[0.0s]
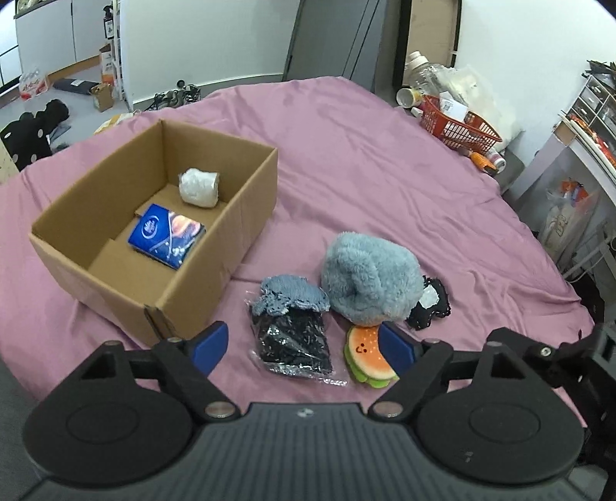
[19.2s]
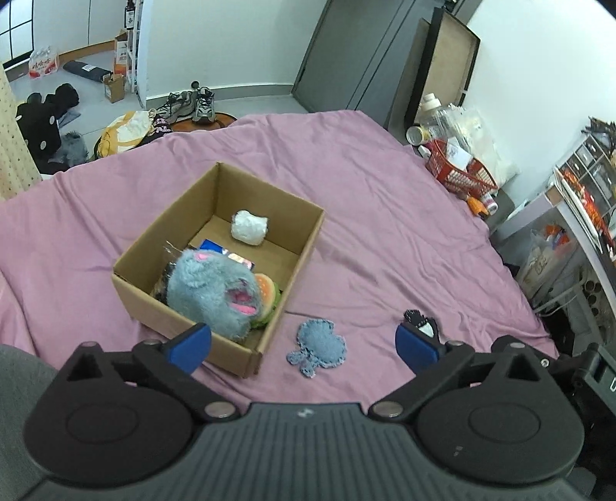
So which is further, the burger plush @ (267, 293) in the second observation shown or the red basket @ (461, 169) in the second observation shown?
the red basket
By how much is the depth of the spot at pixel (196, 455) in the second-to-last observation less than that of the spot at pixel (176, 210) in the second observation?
0.233 m
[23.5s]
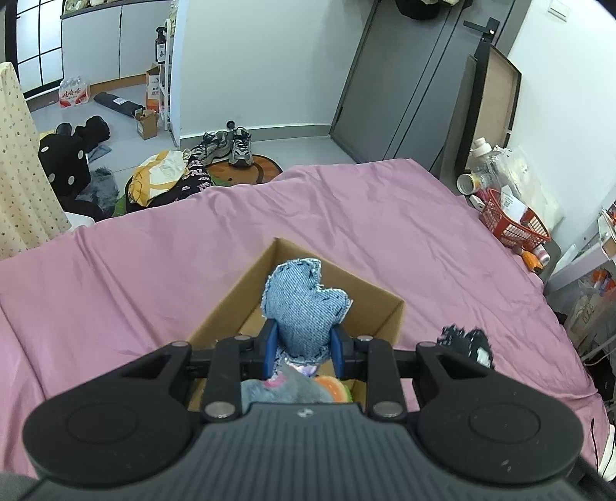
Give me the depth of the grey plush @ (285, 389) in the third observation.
about 0.175 m
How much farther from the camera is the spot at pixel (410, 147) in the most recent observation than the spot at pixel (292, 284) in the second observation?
0.932 m
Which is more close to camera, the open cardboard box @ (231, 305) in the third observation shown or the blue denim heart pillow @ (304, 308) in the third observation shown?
the blue denim heart pillow
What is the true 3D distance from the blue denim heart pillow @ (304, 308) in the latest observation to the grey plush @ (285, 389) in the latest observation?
about 0.082 m
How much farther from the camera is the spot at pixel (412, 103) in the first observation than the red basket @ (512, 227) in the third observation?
0.138 m
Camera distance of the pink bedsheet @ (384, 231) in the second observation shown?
about 0.460 m
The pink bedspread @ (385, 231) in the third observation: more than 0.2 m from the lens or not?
yes
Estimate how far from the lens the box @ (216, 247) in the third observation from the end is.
about 0.191 m
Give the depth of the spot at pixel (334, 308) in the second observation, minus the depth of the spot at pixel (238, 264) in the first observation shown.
0.099 m
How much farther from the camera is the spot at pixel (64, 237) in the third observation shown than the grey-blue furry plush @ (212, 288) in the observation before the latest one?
0.077 m
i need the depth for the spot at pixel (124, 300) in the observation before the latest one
about 0.227 m
